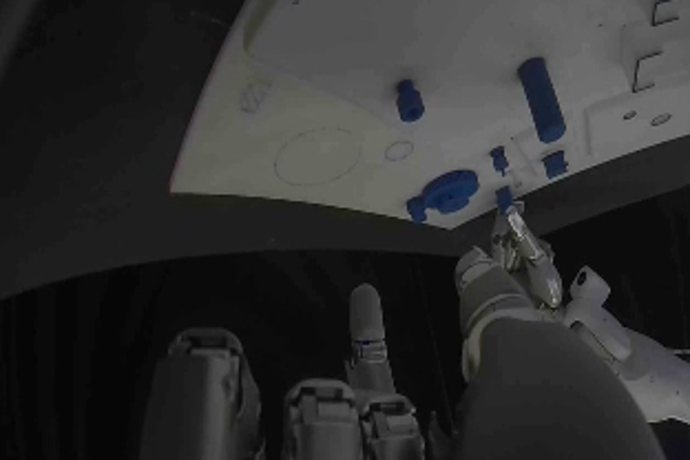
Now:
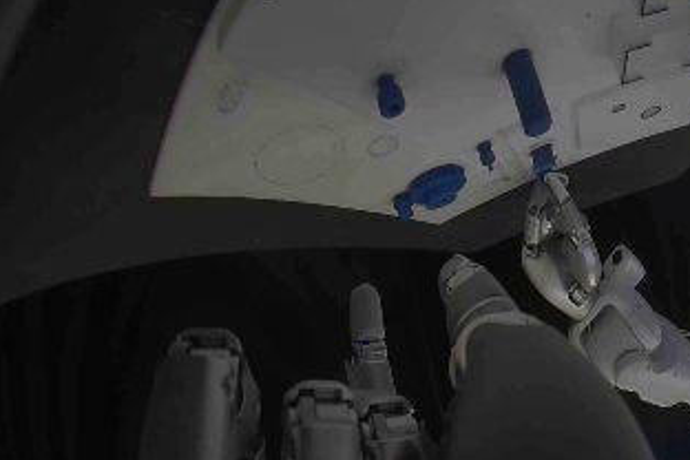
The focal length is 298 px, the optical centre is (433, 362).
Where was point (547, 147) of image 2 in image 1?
[559, 153]
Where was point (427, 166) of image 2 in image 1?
[442, 171]
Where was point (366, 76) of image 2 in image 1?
[386, 81]
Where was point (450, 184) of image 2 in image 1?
[463, 189]
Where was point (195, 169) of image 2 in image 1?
[215, 167]
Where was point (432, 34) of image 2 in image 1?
[451, 42]
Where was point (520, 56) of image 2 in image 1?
[535, 64]
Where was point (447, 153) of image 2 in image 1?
[461, 158]
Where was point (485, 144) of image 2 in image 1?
[498, 150]
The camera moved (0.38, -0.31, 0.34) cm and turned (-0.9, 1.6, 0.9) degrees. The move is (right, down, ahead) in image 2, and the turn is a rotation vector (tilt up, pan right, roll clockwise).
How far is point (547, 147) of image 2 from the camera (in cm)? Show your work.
Match in image 1: (559, 153)
Lens distortion: too large to triangulate
Estimated depth ≈ 26.0 cm
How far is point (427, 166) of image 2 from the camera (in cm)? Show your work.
Match in image 1: (442, 171)
Lens distortion: too large to triangulate
Estimated depth ≈ 25.7 cm
